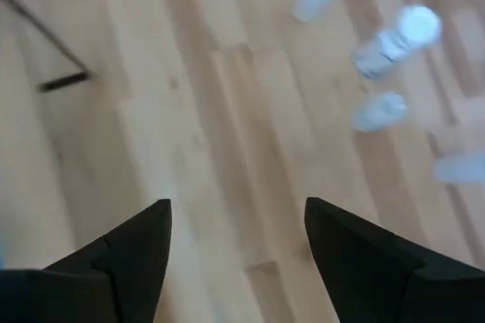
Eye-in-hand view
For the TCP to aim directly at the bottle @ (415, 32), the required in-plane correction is 19 cm right and 7 cm up.
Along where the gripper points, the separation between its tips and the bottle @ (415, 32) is 22 cm.
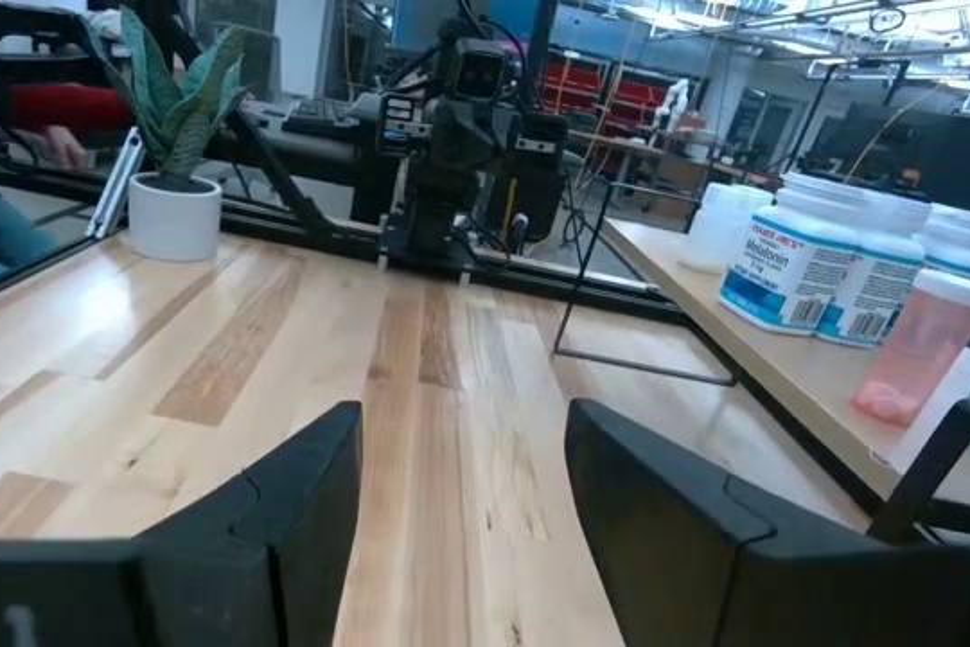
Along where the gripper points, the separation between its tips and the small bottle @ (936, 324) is 13 cm.
